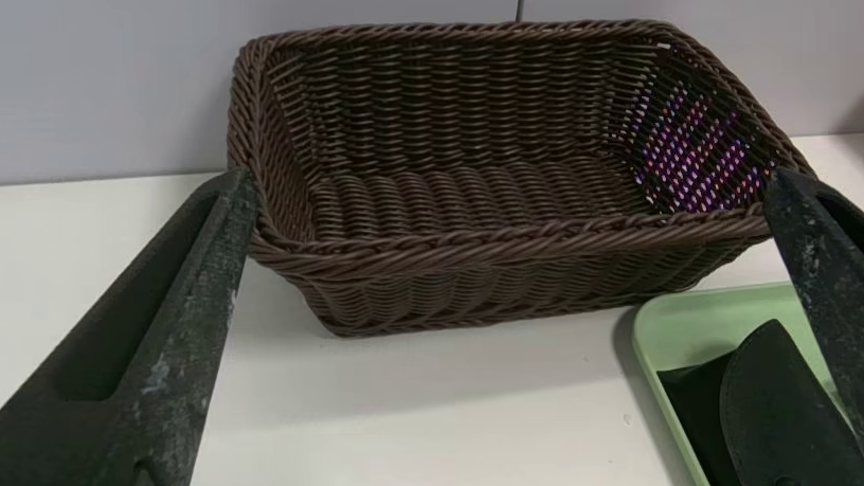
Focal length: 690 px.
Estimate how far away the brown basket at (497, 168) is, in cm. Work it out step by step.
Physical size ≈ 18.9 cm
Edges: (505, 23), (535, 317)
Apparent size = sqrt((535 - 505)^2 + (317 - 23)^2) = 296 px
Distance = focal length * physical size / apparent size = 690 * 18.9 / 296 = 44.1 cm
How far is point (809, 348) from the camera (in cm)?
39.1
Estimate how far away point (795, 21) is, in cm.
49.1
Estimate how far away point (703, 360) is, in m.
0.38
